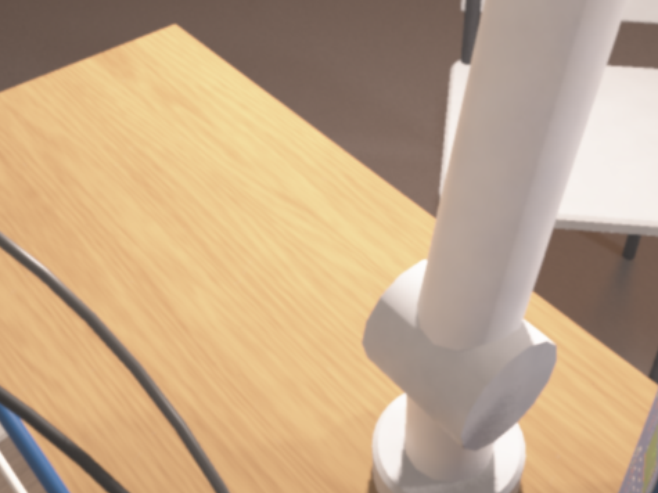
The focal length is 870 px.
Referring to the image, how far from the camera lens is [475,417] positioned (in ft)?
1.580

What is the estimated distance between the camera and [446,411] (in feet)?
1.594

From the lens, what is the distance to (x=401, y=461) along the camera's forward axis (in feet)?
1.921

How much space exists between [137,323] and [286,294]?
12.4cm

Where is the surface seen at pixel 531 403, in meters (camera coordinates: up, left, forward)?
(-0.097, -0.125, 0.528)

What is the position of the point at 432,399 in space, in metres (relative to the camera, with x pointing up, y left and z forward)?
(-0.087, -0.059, 0.493)

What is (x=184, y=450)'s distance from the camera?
64.1 centimetres

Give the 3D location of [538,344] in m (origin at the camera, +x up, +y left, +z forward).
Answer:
(-0.055, -0.118, 0.481)

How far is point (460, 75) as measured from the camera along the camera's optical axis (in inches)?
60.23

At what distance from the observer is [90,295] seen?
2.475 feet

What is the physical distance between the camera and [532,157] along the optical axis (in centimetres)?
40.1

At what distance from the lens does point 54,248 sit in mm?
797

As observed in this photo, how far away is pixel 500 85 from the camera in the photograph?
0.387 m
